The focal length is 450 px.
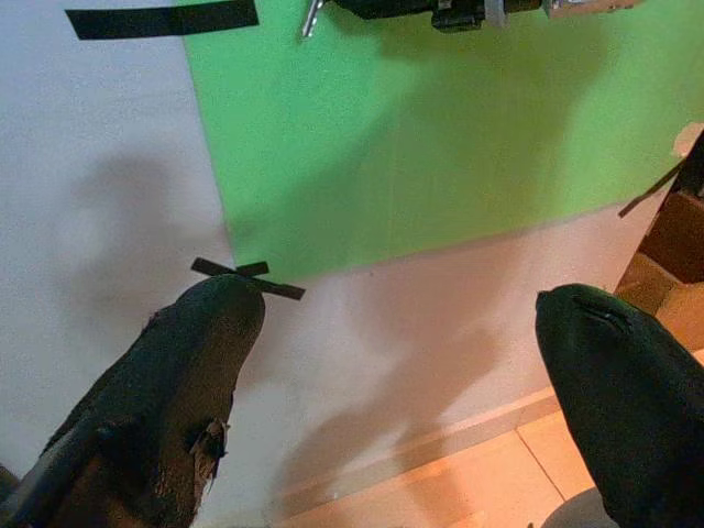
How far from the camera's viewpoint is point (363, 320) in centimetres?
56.9

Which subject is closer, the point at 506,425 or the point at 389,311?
the point at 389,311

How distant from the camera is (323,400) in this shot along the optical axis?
2.160ft

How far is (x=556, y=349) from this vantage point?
0.308 feet

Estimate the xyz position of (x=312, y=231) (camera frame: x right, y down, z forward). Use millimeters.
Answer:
(-42, -31, 448)

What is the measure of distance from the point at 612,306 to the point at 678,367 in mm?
16

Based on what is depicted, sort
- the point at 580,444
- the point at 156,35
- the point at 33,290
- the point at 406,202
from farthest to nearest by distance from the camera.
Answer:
1. the point at 406,202
2. the point at 33,290
3. the point at 156,35
4. the point at 580,444

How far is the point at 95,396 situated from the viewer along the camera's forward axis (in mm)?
67

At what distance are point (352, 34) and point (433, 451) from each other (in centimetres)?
78.4

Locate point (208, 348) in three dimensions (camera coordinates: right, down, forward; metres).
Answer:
(-0.024, 0.014, 0.074)

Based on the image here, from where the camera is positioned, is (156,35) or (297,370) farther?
(297,370)

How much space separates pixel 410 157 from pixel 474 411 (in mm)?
619

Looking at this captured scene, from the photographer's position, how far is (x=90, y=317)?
0.42 metres

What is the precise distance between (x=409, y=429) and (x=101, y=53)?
742mm

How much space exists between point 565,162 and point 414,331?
0.29 m

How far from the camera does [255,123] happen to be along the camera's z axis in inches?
14.18

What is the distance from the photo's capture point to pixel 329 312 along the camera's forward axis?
0.54m

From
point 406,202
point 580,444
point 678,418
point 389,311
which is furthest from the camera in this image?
point 389,311

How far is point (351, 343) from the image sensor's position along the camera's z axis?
0.59 meters

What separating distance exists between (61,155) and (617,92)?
536mm

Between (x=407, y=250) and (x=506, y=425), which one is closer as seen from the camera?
(x=407, y=250)

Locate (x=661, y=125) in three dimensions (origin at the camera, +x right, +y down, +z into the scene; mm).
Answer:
(382, -171, 564)

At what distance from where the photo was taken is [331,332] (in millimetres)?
560
